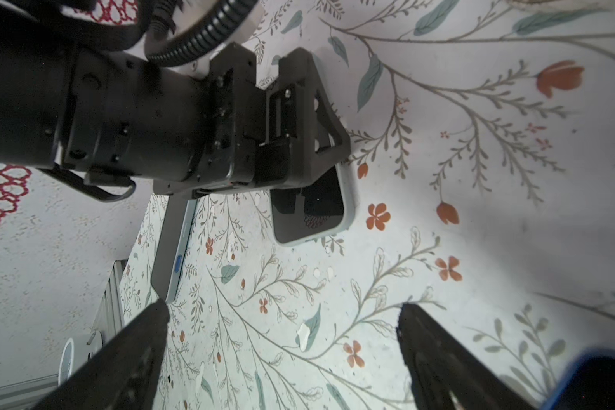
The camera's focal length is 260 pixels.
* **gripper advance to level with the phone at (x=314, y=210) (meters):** 0.10
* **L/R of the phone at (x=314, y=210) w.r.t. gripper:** right
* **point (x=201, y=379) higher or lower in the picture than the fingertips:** lower
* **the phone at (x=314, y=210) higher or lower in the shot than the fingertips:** higher
